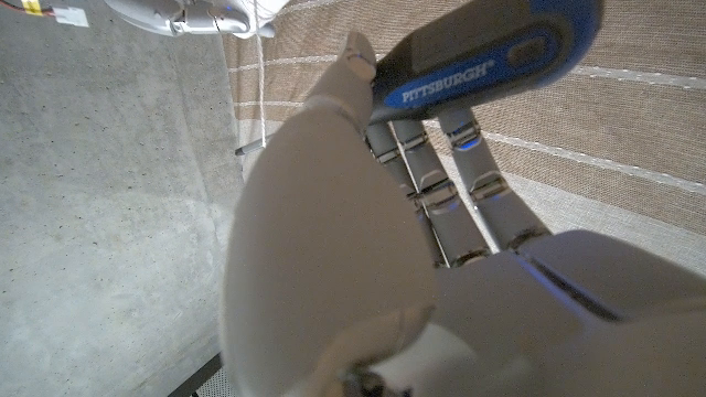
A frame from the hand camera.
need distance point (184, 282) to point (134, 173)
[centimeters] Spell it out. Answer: Forty-four centimetres
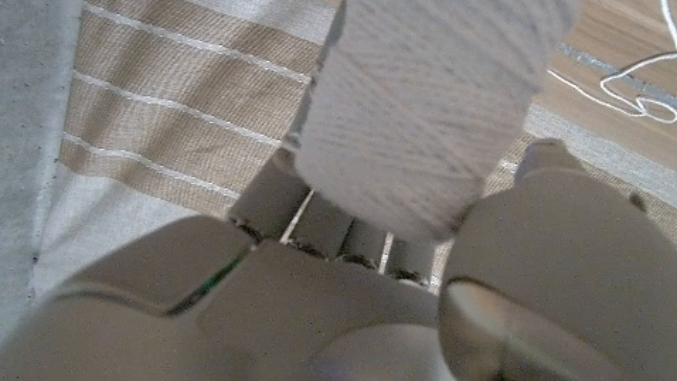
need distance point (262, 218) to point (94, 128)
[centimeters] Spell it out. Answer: Sixty-four centimetres
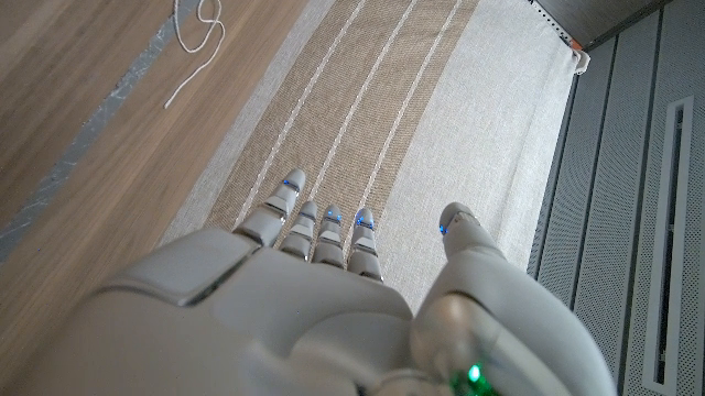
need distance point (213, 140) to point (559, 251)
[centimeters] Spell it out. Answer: One hundred forty-three centimetres
